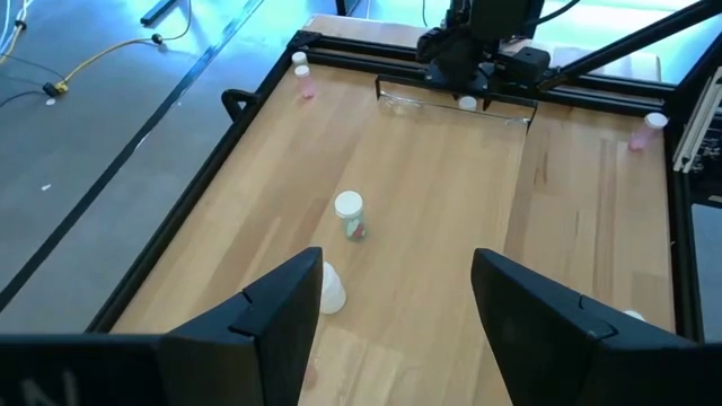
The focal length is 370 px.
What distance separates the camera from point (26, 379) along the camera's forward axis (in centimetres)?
3.5

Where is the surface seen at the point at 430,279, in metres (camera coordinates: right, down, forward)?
(0.065, 0.072, 0.362)

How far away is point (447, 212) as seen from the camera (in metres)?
0.400

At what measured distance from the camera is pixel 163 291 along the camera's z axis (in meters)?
0.541

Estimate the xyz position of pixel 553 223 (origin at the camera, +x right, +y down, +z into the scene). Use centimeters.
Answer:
(27.9, 2.6, 53.8)

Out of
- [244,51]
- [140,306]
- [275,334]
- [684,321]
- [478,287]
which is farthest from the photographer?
[244,51]

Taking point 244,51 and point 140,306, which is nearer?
point 140,306

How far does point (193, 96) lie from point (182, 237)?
1821 mm

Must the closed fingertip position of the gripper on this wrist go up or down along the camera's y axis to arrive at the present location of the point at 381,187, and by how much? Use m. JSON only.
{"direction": "up", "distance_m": 0.041}

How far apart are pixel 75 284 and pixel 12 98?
1.574 m

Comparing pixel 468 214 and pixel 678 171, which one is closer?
pixel 468 214

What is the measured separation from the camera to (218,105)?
2.057m

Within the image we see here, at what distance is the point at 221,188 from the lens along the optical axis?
2.074 ft

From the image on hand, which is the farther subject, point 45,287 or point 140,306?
point 45,287

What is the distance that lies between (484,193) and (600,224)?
248 millimetres

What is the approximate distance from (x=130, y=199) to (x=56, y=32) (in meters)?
1.883

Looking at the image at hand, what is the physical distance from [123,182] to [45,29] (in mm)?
1843

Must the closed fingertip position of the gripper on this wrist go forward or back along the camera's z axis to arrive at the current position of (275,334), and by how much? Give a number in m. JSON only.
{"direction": "back", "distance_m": 0.042}

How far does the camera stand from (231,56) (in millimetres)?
2291

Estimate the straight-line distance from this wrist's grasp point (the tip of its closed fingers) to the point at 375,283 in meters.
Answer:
0.262

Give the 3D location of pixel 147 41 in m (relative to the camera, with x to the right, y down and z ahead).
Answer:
(-1.484, -1.128, 2.466)

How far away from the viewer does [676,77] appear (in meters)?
0.649

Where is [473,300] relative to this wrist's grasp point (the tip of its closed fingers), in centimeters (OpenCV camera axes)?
(9.3, 7.0, 23.6)

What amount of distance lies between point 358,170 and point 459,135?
135mm

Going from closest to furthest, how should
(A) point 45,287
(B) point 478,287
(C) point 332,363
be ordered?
1. (B) point 478,287
2. (C) point 332,363
3. (A) point 45,287

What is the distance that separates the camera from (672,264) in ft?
1.619

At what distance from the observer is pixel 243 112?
712mm
